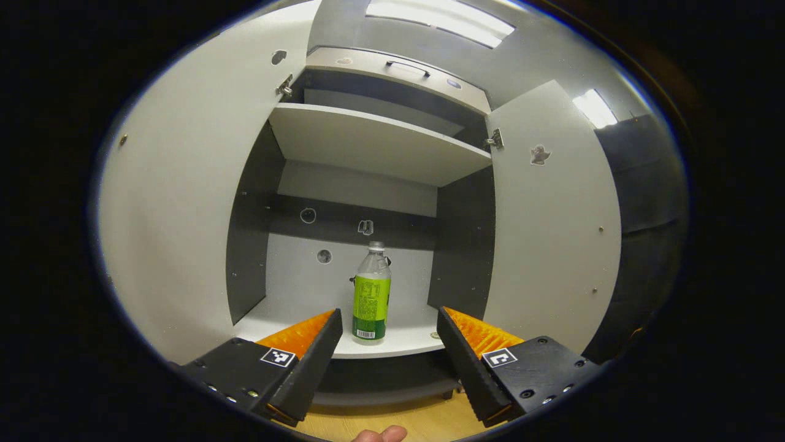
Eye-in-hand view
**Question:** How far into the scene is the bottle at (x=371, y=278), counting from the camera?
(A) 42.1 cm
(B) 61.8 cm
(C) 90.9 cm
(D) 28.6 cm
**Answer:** (D)

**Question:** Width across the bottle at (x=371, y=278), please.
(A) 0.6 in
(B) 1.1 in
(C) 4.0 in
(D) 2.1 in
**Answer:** (D)

